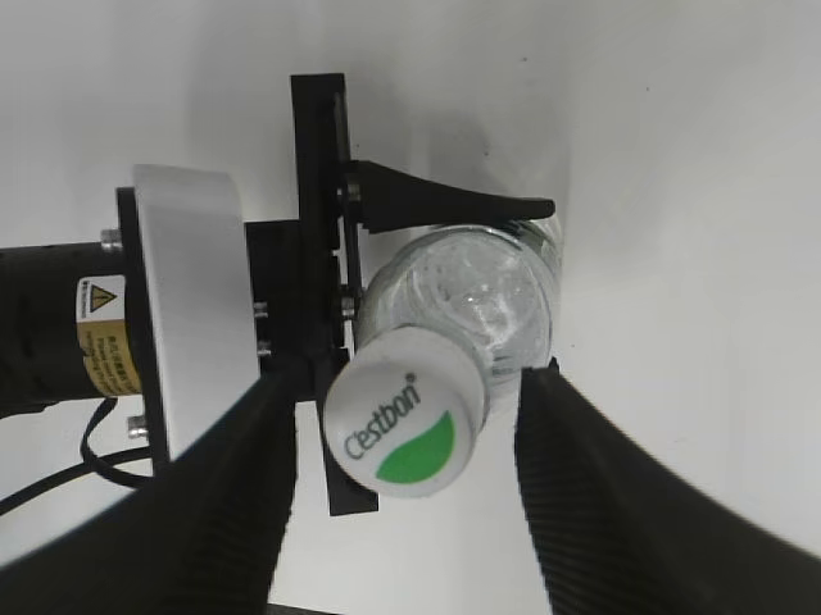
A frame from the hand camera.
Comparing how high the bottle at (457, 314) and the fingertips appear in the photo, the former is higher.
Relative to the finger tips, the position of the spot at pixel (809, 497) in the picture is lower.
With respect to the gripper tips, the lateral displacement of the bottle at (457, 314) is 0.6 inches to the right.
